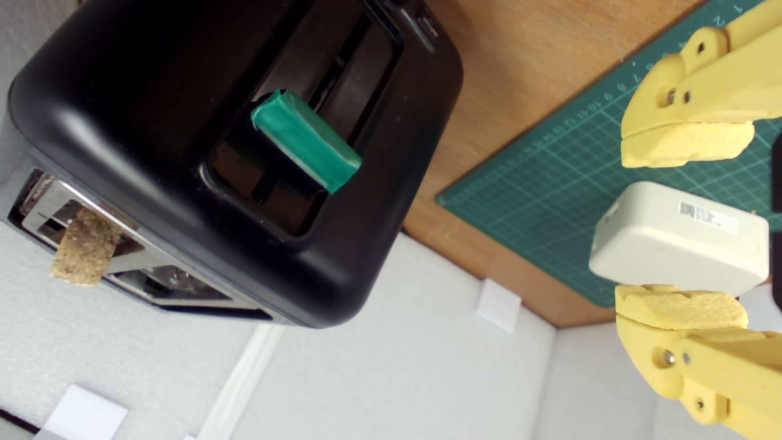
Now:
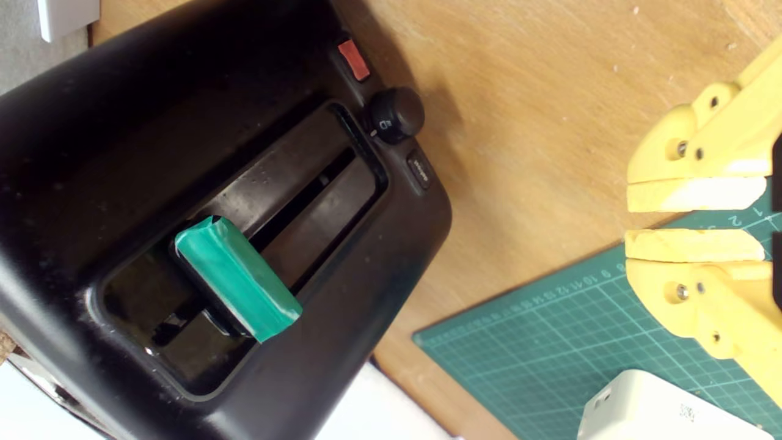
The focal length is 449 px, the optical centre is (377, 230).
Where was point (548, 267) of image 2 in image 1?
[555, 104]
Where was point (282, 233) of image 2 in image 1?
[324, 105]
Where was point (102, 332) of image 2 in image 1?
[218, 197]
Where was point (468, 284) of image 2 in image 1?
[482, 137]
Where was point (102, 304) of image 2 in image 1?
[213, 175]
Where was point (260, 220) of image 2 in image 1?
[304, 97]
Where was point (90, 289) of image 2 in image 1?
[201, 164]
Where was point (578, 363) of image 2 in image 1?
[588, 188]
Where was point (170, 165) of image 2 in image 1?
[226, 54]
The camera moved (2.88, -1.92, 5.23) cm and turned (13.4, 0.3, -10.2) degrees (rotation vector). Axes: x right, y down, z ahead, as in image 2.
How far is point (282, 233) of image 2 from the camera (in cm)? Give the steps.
Same point in image 1: (324, 105)
Lens distortion: small
With the camera's turn undone = (324, 105) rotated by (-13.4, -0.3, 10.2) degrees = (337, 205)
Disparity in x = 337 - 282 = 55 px
Pixels from centre = 337 - 377 = -40 px
Depth = (focal length * move right - pixels from centre * move ahead) / disparity = (449 * 2.88 - (-40) * 5.23) / 55 = (1293.12 - (-209.2)) / 55 = 1502.32 / 55 = 27.3 cm
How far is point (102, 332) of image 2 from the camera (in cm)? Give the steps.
Same point in image 1: (218, 197)
Lens distortion: small
With the camera's turn undone = (218, 197) rotated by (-13.4, -0.3, 10.2) degrees = (214, 274)
Disparity in x = 214 - 102 = 112 px
Pixels from centre = 214 - 377 = -163 px
Depth = (focal length * move right - pixels from centre * move ahead) / disparity = (449 * 2.88 - (-163) * 5.23) / 112 = (1293.12 - (-852.49)) / 112 = 2145.61 / 112 = 19.2 cm
